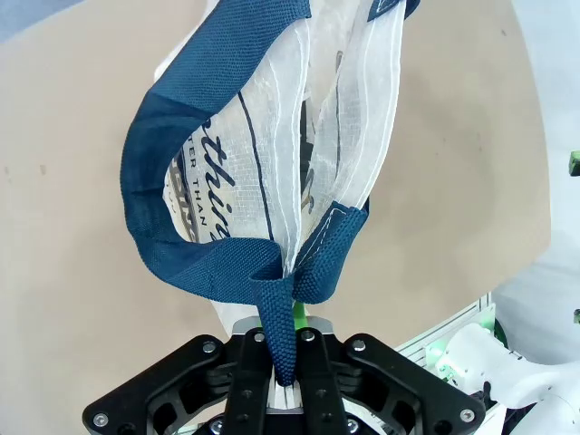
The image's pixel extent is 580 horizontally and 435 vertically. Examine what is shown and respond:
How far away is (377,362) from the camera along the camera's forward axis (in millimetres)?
99

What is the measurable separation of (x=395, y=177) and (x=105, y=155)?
37.1 centimetres

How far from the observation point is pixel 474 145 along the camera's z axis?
1.557 ft

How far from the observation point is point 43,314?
0.318 m

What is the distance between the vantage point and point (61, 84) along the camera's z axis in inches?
11.19

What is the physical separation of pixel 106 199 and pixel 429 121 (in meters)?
0.445

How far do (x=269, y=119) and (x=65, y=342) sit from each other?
15.72 inches

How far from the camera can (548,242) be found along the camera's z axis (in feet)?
1.989

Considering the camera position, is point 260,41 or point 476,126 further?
point 476,126

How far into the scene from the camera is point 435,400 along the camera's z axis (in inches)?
3.16

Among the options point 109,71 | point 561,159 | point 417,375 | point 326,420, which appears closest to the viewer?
point 326,420

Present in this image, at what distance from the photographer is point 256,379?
0.088 m

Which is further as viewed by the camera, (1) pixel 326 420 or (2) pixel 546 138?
(2) pixel 546 138

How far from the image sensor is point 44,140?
29.1 centimetres

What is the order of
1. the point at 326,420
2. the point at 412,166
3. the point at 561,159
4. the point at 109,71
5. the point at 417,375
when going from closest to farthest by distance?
the point at 326,420
the point at 417,375
the point at 109,71
the point at 412,166
the point at 561,159

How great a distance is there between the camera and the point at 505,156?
50.6 cm

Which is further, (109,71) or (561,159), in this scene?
(561,159)

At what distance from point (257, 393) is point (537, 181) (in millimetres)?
720

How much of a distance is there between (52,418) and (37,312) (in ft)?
0.596

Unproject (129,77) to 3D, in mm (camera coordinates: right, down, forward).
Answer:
(-191, -177, 311)

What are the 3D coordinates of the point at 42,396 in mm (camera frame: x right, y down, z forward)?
(-367, 236, 324)

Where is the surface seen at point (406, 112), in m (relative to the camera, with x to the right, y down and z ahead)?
(0.155, -0.170, 0.424)

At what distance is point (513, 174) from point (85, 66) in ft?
2.298
